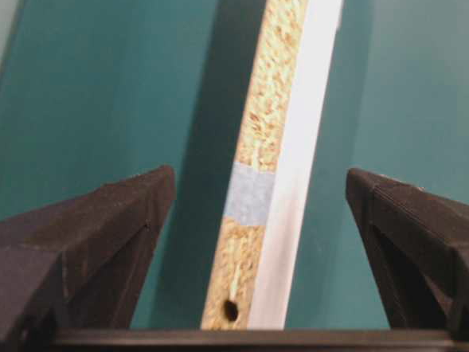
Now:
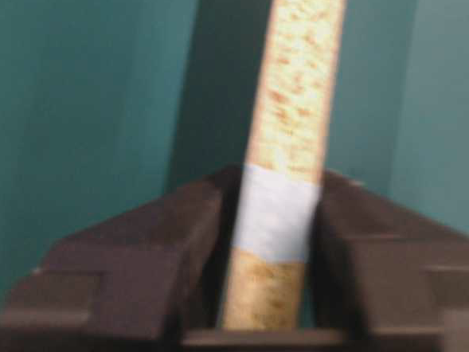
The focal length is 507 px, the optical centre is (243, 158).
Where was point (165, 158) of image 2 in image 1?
[176, 171]
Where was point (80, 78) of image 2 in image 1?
[109, 111]
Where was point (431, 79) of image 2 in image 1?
[377, 104]
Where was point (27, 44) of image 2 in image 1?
[66, 85]
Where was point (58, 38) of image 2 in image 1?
[91, 80]
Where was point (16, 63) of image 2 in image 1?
[57, 100]
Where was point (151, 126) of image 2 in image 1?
[165, 146]
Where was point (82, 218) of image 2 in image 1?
hidden
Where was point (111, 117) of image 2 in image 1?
[134, 140]
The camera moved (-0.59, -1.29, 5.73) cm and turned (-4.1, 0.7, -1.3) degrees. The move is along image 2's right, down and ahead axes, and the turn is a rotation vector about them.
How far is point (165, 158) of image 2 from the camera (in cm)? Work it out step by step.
In image 1: (176, 171)
Lens distortion: small
Corrected for the turn = (176, 171) rotated by (4.1, -0.7, 1.3) degrees = (170, 133)
Shift in y = 133 - 158 = -25 px
Pixels from centre = 133 - 158 = -25 px
Depth = (focal length * move down - pixels from centre * move ahead) / shift = (507 * (-1.29) - (-25) * 5.73) / (-25) = (-654.03 - (-143.25)) / (-25) = -510.78 / (-25) = 20.4 cm
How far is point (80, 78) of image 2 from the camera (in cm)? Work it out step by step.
In image 1: (109, 111)
Lens distortion: small
Corrected for the turn = (109, 111) rotated by (4.1, -0.7, 1.3) degrees = (103, 71)
Shift in x = 103 - 80 = 23 px
Pixels from centre = 103 - 243 = -140 px
Depth = (focal length * move right - pixels from centre * move ahead) / shift = (507 * (-0.59) - (-140) * 5.73) / 23 = (-299.13 - (-802.2)) / 23 = 503.07 / 23 = 21.9 cm
